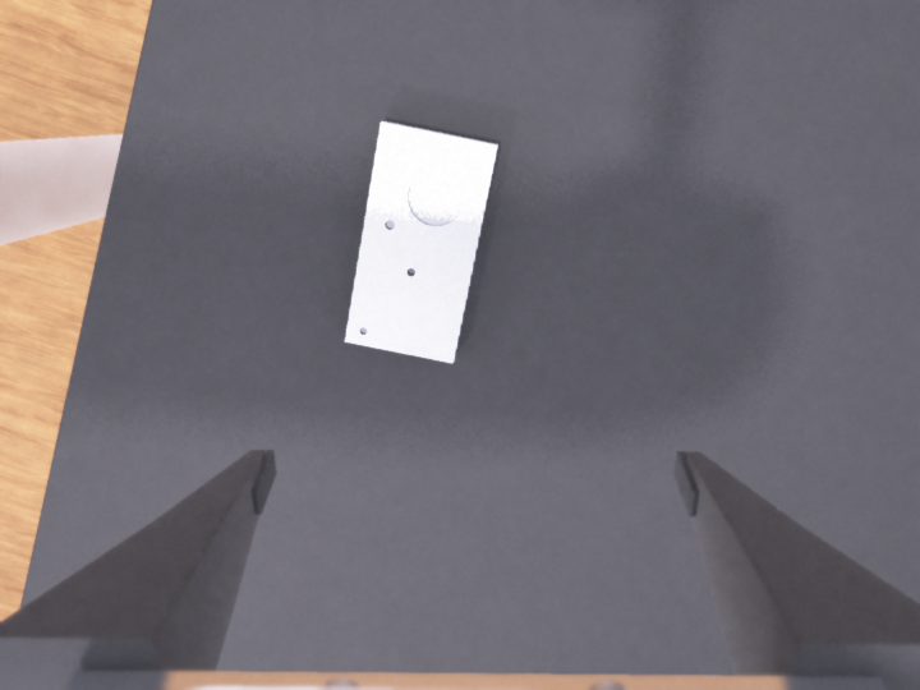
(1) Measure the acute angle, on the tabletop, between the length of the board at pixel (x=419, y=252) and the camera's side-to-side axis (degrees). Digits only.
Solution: 79
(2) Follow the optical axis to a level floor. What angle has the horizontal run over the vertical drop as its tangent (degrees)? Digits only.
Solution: 16
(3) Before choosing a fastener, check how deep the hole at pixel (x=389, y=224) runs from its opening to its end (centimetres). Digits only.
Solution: 0.6
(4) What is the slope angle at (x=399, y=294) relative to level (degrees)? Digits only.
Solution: 0
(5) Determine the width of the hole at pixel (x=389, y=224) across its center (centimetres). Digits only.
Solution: 0.5
